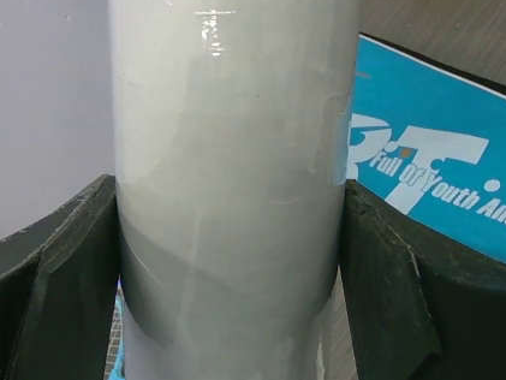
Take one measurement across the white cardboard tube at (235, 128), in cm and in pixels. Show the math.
Actual size ≈ 5.5 cm
Edge pixels: (115, 128), (347, 128)
Apparent size = 347 − 115 = 232 px
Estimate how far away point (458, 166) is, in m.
0.395
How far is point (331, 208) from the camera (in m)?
0.116
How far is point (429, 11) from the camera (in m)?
0.563
